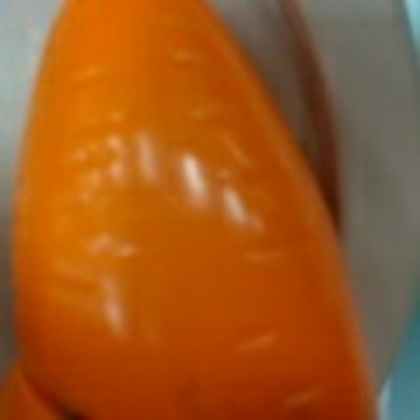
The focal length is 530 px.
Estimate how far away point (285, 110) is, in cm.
6.5
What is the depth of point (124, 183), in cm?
4.1
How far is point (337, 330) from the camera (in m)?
0.045
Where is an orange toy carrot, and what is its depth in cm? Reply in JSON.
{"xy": [176, 257], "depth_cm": 4.1}
